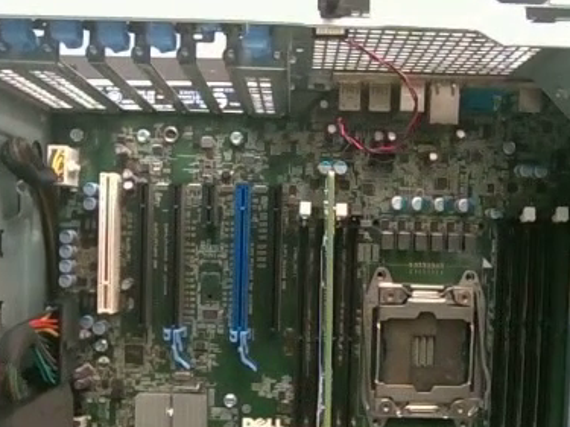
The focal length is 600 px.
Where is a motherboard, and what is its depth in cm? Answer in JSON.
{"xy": [298, 295], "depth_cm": 37.5}
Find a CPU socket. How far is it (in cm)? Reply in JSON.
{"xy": [423, 373], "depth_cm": 37.6}
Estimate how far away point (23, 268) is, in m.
0.346
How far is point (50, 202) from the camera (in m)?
0.364
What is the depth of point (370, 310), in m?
0.375
